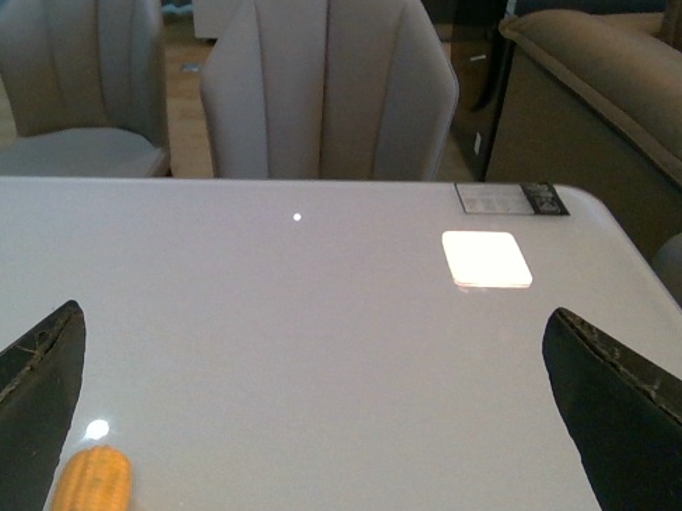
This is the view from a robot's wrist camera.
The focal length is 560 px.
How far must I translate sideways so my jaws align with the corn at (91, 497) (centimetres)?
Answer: 12.6 to the left
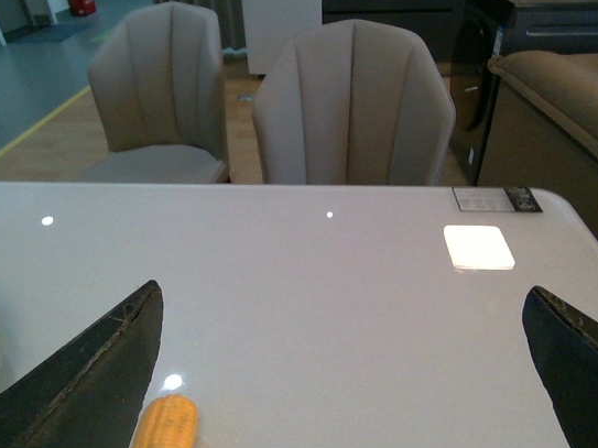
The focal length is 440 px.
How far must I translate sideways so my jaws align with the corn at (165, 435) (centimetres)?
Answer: 12.8 to the left
